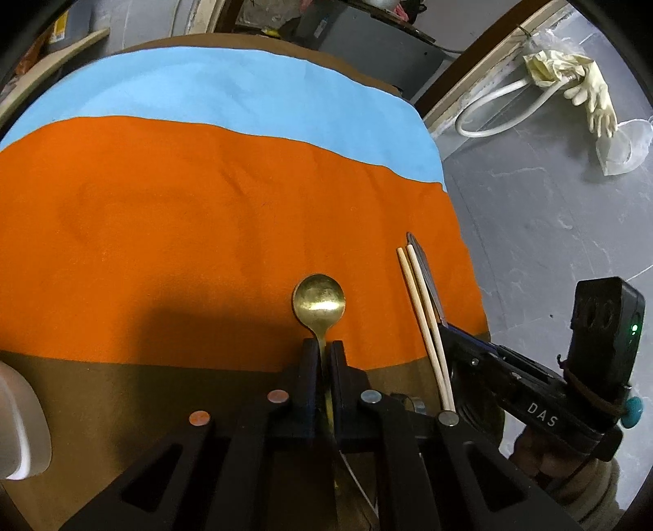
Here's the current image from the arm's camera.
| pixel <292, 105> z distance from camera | 17.0 centimetres |
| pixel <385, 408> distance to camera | 7.1 centimetres |
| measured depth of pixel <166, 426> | 7.6 centimetres |
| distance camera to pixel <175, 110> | 12.0 centimetres |
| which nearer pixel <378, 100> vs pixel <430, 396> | pixel <430, 396> |
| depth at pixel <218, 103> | 13.9 centimetres |
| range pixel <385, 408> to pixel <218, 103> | 21.0 centimetres |
